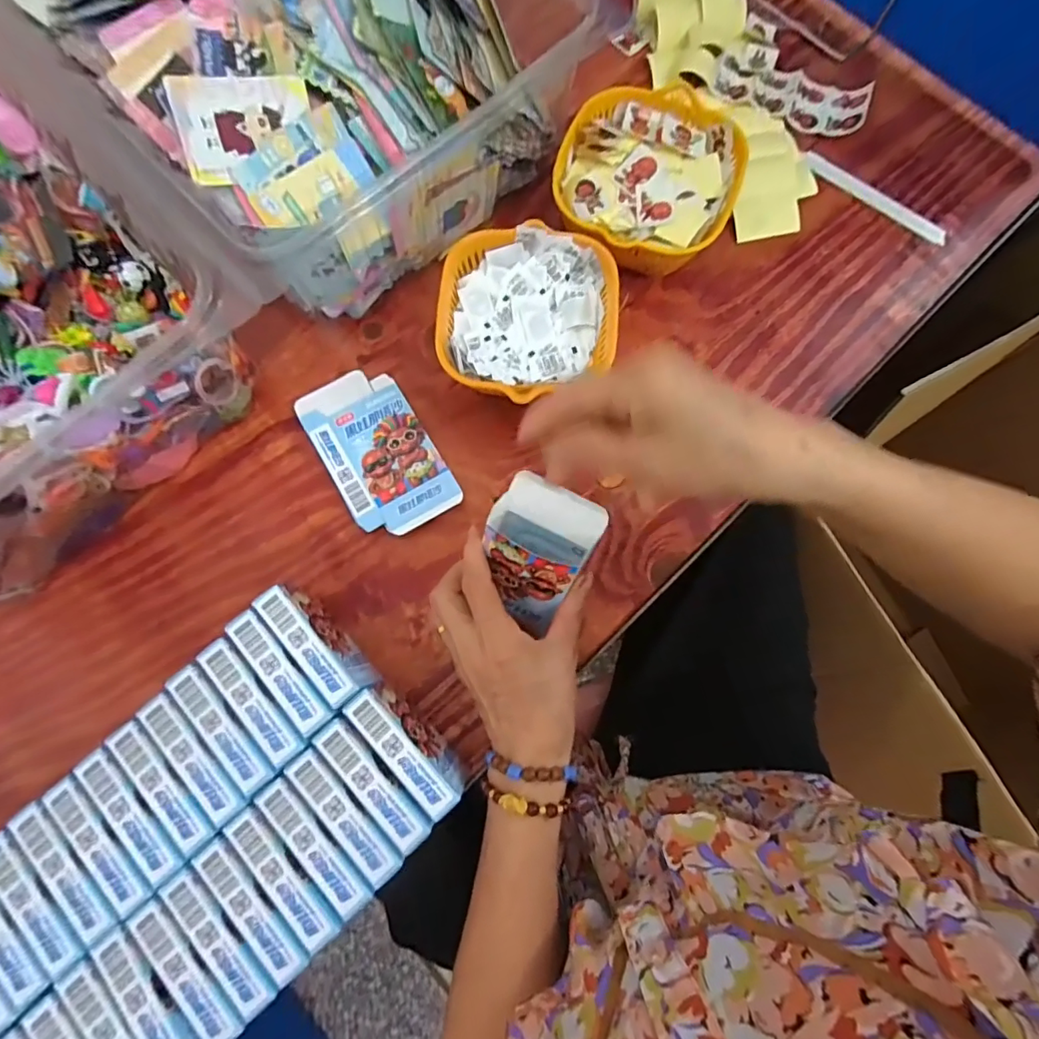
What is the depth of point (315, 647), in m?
0.35
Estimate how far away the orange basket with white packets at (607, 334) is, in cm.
41.9
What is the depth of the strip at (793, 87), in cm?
49.7
